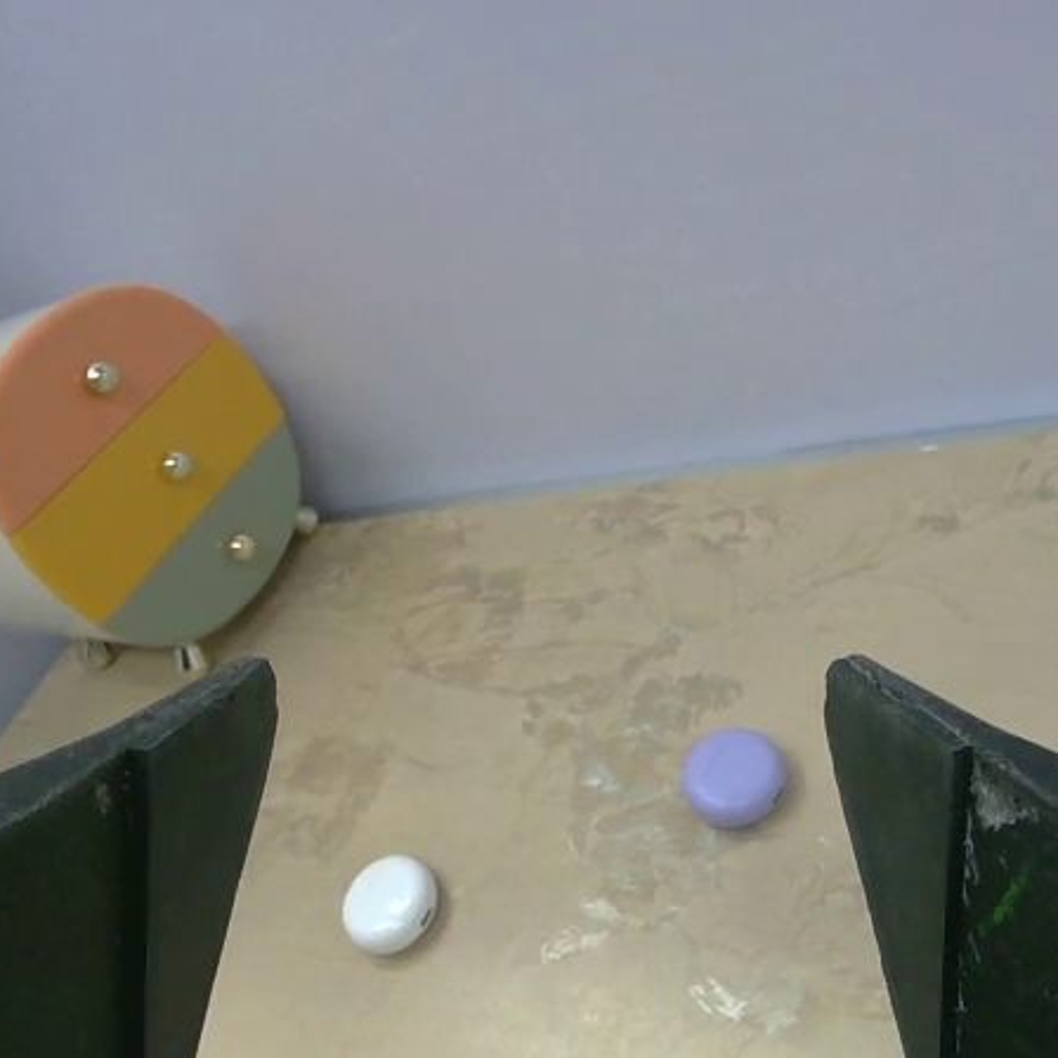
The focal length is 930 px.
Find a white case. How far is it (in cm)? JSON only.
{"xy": [393, 903], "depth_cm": 45.6}
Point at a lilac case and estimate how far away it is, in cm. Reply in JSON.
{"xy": [735, 775], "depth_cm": 43.4}
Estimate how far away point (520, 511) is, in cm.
68.5
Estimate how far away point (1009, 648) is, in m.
0.45
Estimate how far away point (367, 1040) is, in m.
0.43
